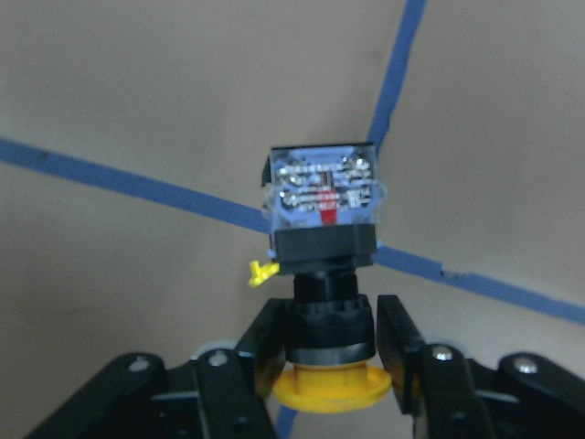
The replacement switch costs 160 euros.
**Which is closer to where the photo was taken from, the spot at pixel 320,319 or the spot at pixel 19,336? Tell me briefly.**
The spot at pixel 320,319 is closer to the camera.

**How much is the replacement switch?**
160 euros

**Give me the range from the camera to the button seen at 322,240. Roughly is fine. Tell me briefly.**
Maybe 13cm.

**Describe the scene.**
A black gripper holds a push-button switch with a clear housing at its far end. Below it is a plain greyish surface marked with crossing strips of tape.

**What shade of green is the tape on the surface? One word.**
Blue

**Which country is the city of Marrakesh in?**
Marrakesh is in Morocco.

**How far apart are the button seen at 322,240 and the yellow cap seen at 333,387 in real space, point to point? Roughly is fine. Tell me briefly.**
I'd say 5cm.

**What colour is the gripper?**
The gripper is black.

